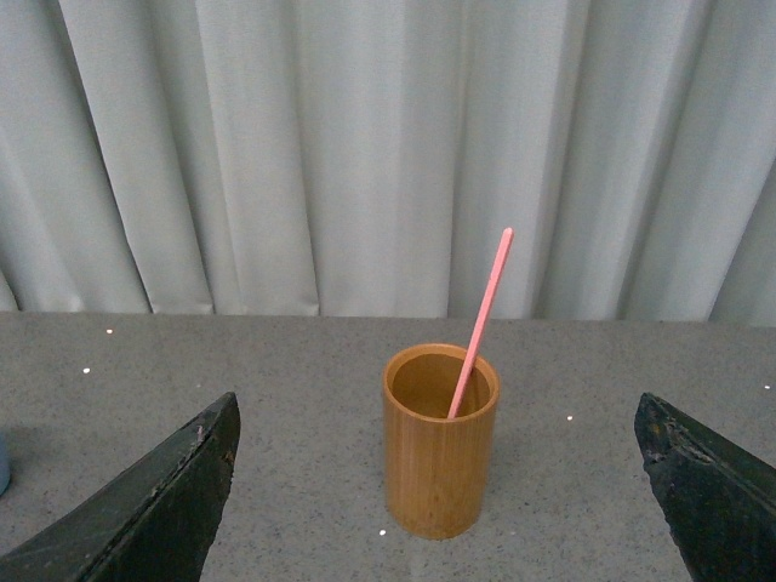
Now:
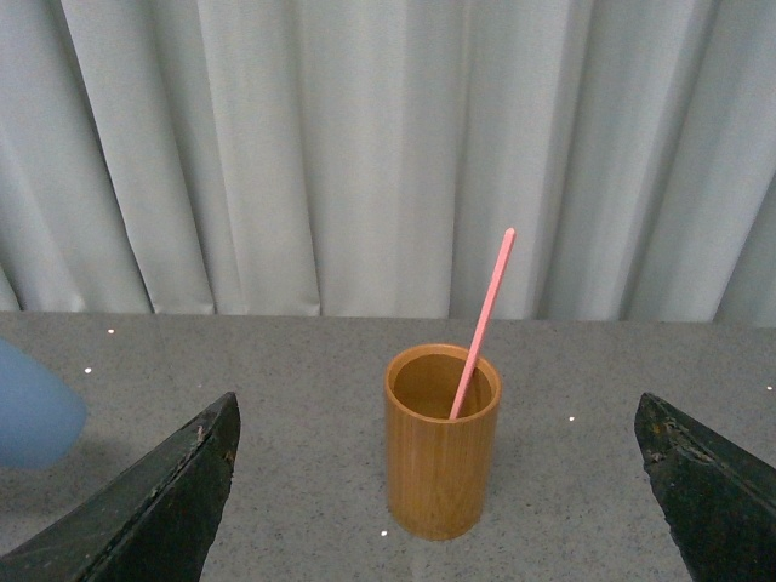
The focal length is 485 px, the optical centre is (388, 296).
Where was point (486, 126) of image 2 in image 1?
[484, 126]
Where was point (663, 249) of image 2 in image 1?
[661, 248]
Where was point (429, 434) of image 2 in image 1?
[428, 434]
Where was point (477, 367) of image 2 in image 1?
[475, 367]
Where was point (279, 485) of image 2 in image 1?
[278, 485]
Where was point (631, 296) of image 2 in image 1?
[629, 295]
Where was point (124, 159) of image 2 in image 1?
[122, 159]
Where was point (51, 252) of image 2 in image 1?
[49, 253]
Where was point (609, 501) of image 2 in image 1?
[607, 500]
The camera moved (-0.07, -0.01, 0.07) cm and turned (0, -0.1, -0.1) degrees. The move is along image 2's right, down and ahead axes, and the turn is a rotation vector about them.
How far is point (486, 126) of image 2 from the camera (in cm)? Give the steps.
Match in image 1: (484, 126)
Lens distortion: small
Without the rotation = (484, 126) rotated by (0, 0.1, 0.1) degrees = (485, 126)
Parallax in x = 485 − 486 = -1 px, too small to triangulate
Depth by eye ≈ 54.8 cm
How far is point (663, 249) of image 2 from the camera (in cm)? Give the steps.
Match in image 1: (661, 248)
Lens distortion: small
Without the rotation = (661, 248) rotated by (0, 0.1, 0.1) degrees = (662, 248)
Parallax in x = 662 − 663 = -1 px, too small to triangulate
Depth by eye ≈ 64.1 cm
